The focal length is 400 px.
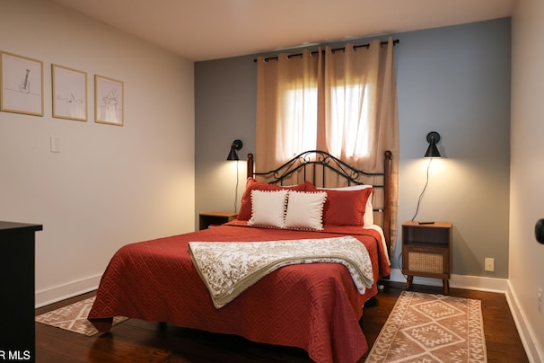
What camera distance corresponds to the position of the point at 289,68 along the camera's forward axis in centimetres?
459

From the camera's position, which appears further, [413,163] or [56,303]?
[413,163]

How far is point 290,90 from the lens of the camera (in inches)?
181

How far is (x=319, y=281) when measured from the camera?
214cm

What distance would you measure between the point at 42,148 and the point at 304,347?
270 cm

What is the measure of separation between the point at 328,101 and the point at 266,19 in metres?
1.11

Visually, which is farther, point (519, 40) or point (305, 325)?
point (519, 40)

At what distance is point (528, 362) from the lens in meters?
2.32

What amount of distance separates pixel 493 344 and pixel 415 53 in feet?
9.10

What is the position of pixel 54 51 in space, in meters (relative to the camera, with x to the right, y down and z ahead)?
(-1.89, -1.13, 3.43)

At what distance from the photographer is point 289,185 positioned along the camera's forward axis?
4.59m

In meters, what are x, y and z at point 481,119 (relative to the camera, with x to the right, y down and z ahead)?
(2.00, -0.59, 3.79)

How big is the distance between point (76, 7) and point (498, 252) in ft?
14.7

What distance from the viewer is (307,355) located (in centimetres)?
241

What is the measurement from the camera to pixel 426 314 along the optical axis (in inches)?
122

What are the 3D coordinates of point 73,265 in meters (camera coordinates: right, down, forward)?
(-1.82, 0.77, 3.61)

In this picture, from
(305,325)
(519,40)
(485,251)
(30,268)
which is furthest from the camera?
(485,251)

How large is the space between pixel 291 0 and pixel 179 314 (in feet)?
8.64

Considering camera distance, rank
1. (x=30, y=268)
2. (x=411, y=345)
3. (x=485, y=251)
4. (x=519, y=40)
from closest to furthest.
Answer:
(x=30, y=268), (x=411, y=345), (x=519, y=40), (x=485, y=251)

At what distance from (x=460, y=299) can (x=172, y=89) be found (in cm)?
386

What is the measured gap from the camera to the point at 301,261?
2359mm

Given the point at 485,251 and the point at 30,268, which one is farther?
the point at 485,251

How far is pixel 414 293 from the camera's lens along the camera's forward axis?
3.68 meters
